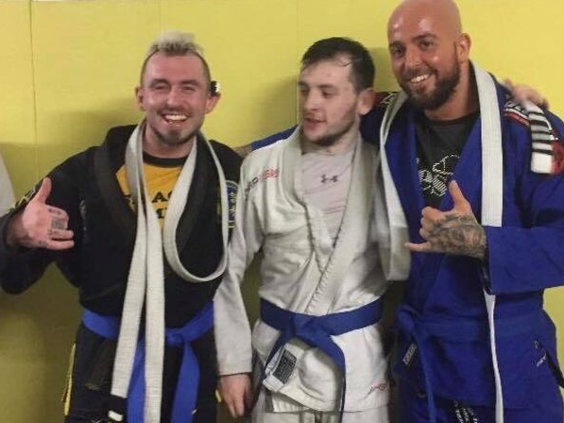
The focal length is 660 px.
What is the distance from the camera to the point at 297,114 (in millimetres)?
2034

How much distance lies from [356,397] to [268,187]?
23.5 inches

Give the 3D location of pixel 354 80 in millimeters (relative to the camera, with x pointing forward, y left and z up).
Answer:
(1734, -191, 344)

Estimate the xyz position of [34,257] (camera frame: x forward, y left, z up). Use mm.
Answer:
(1719, 627, -116)

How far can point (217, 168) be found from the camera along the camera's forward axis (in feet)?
5.84

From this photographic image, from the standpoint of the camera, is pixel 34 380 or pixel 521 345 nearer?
pixel 521 345

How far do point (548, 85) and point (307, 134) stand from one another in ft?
2.48

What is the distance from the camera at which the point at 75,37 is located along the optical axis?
2090 mm

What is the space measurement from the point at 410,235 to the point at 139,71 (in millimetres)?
991

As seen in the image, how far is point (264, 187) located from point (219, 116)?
0.38 m

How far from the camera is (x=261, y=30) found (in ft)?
6.61

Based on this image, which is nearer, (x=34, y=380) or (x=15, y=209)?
(x=15, y=209)

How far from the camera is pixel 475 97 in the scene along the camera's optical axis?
1.71 m

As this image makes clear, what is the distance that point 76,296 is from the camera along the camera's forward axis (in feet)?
7.20

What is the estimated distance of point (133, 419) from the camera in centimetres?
168

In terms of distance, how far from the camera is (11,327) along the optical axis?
223 centimetres

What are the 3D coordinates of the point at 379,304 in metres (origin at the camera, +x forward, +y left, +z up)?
(1.81, -0.27, -0.26)

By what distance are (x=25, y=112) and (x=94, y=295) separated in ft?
2.41

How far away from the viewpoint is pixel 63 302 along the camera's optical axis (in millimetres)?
2202

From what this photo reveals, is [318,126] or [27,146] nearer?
[318,126]

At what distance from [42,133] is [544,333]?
1607 millimetres
